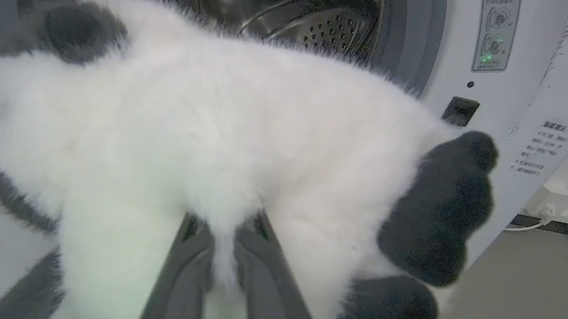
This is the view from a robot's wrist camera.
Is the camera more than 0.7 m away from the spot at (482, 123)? Nope
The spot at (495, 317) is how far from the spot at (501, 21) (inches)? Just about 29.6 in.
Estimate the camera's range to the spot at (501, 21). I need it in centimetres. Maybe 25.2 cm.
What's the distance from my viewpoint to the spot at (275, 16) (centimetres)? Approximately 26.3 cm.
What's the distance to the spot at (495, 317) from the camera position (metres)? 0.775 m, roughly.
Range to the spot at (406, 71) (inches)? I'd estimate 10.4 in.
